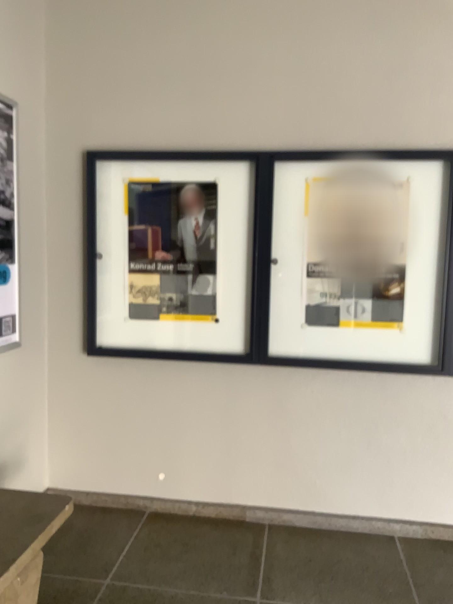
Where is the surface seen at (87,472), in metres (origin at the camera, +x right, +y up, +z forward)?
(-0.81, -1.00, 2.97)

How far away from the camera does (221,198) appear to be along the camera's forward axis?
8.95 ft

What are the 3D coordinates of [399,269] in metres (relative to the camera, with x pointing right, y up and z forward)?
(0.88, 0.16, 2.63)

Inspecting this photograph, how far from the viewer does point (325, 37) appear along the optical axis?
2.58 metres

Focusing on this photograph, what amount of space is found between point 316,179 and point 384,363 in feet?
3.36

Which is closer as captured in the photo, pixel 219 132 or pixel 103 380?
pixel 219 132

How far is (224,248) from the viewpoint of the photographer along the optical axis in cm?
275

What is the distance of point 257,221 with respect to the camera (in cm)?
265

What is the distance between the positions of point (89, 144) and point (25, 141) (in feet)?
1.07

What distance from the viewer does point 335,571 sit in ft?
7.82

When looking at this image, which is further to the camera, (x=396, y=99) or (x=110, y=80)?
(x=110, y=80)

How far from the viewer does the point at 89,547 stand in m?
2.50

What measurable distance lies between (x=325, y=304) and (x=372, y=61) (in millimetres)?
1241

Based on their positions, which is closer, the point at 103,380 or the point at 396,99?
the point at 396,99

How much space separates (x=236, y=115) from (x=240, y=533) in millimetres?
2179

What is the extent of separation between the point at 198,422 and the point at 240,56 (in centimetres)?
197

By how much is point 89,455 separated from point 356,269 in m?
1.84

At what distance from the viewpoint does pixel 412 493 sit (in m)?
2.73

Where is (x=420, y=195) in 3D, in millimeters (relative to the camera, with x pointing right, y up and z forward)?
(969, 525, 2574)

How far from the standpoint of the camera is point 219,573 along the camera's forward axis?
92.8 inches

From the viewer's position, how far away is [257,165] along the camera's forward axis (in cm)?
264
